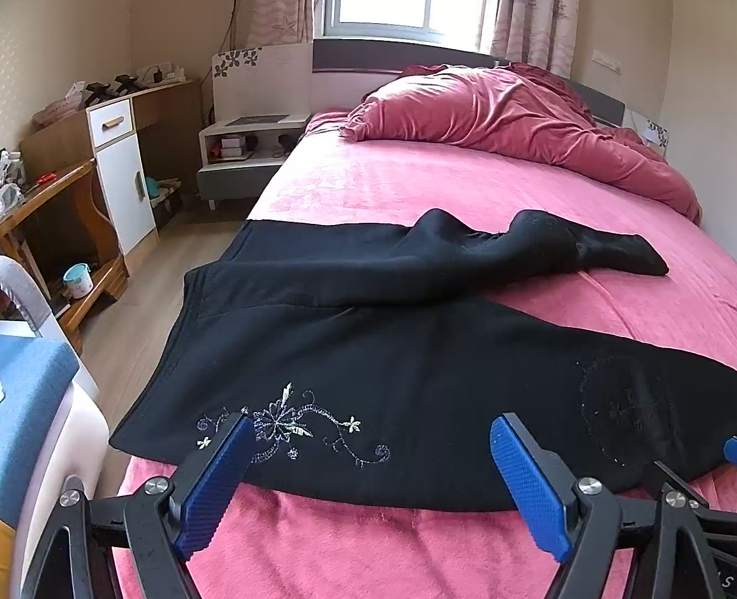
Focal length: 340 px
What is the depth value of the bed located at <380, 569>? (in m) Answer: 0.177
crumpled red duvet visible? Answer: Yep
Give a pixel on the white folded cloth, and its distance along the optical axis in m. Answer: No white folded cloth visible
